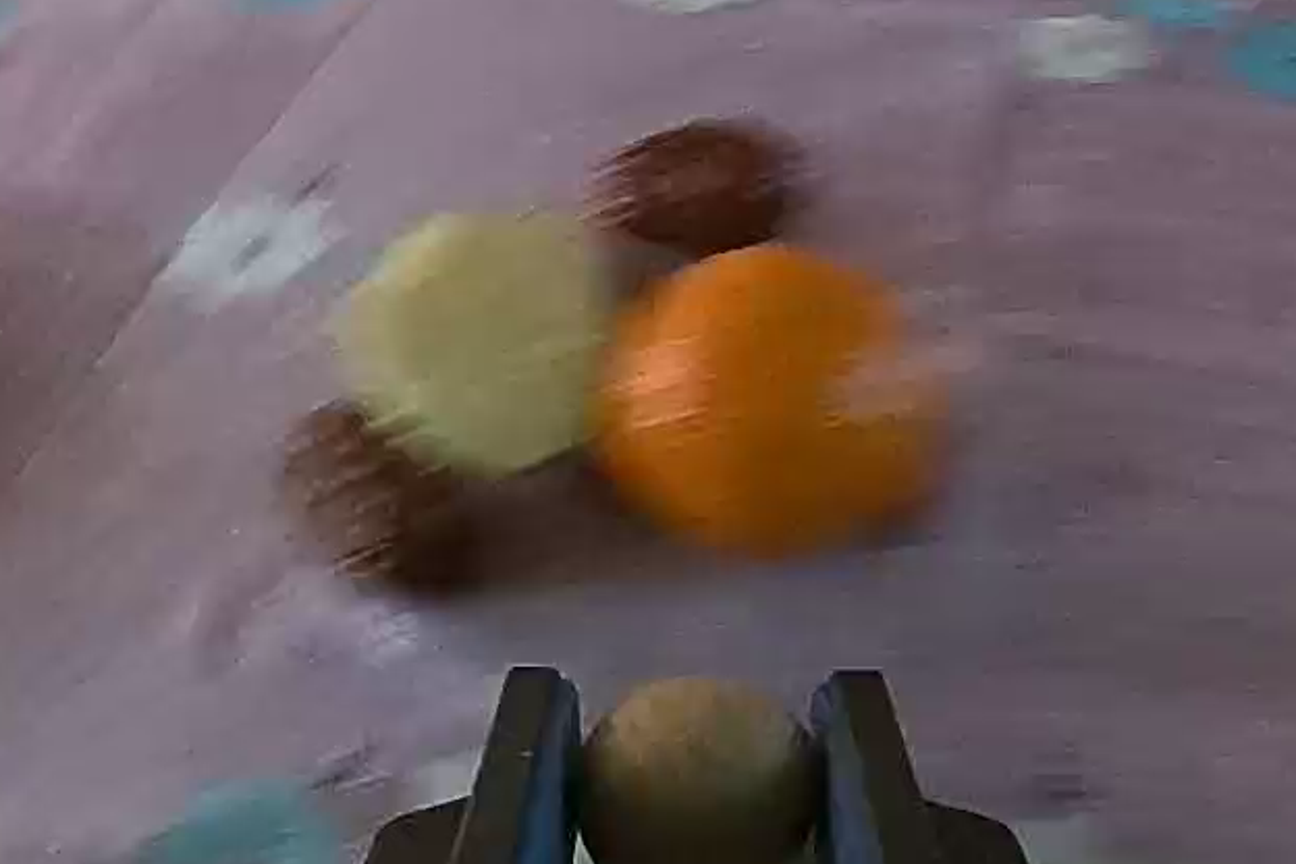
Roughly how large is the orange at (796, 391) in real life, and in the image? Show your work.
Real size ≈ 3.7 cm
Opposite edges: (599, 457), (915, 352)
Apparent size = sqrt((915 - 599)^2 + (457 - 352)^2) = 333 px
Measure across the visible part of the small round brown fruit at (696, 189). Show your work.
Real size ≈ 3.0 cm
Opposite edges: (595, 214), (801, 164)
Apparent size = sqrt((801 - 595)^2 + (214 - 164)^2) = 212 px
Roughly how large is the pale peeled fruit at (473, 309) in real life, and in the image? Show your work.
Real size ≈ 2.9 cm
Opposite edges: (473, 214), (473, 472)
Apparent size = 472 - 214 = 258 px
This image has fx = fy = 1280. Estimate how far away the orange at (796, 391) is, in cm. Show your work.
Depth = focal length * real size / apparent size = 1280 * 3.7 / 333 = 14.2 cm
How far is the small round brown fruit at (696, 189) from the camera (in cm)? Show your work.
Depth = focal length * real size / apparent size = 1280 * 3.0 / 212 = 18.1 cm
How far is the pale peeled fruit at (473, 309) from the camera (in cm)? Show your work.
Depth = focal length * real size / apparent size = 1280 * 2.9 / 258 = 14.4 cm
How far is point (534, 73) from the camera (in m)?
0.21
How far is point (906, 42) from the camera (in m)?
0.21
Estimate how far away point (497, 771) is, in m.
0.10
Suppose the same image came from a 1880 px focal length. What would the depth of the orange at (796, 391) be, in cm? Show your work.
Depth = focal length * real size / apparent size = 1880 * 3.7 / 333 = 20.9 cm
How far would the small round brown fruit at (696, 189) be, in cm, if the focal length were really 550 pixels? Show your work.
Depth = focal length * real size / apparent size = 550 * 3.0 / 212 = 7.8 cm
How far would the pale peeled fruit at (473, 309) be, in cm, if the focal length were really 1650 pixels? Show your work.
Depth = focal length * real size / apparent size = 1650 * 2.9 / 258 = 18.5 cm
